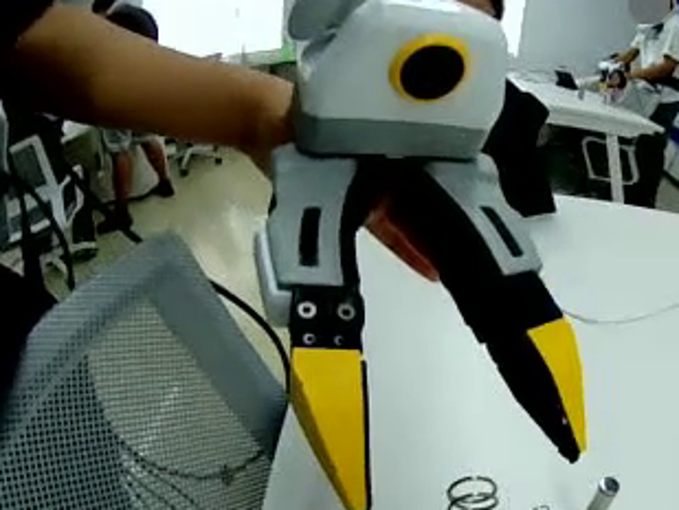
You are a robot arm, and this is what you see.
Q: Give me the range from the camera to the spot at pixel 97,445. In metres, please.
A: 0.234 metres
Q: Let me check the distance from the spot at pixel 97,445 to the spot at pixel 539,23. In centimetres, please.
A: 475.7 centimetres
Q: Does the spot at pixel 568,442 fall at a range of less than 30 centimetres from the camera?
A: yep
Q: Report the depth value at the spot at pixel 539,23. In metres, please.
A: 3.858 metres
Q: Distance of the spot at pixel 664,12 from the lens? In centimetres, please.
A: 189.1 centimetres
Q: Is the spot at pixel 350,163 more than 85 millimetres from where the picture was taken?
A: yep
